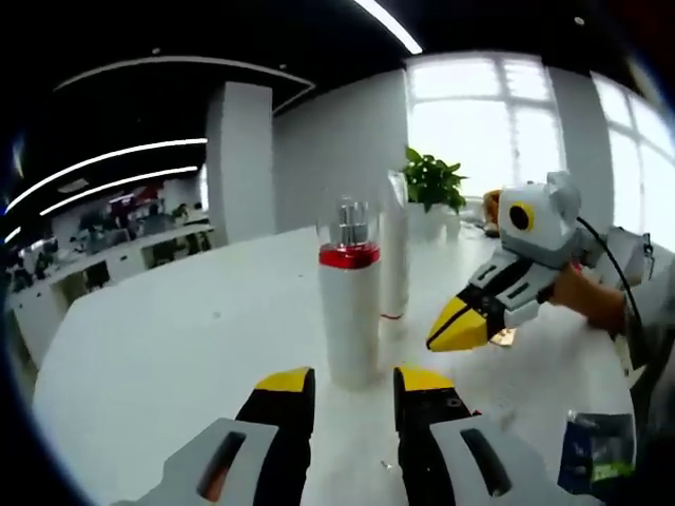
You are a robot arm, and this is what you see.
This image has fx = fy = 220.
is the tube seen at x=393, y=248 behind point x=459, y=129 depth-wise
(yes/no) No
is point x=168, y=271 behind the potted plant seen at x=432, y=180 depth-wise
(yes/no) No
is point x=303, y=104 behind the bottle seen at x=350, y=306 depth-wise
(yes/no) Yes
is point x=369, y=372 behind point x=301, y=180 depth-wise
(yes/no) No
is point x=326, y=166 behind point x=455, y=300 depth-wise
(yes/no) Yes
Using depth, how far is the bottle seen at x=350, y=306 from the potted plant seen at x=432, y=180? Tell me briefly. approx 32.4 inches
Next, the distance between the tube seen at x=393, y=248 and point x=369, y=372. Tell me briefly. Approximately 4.8 inches.
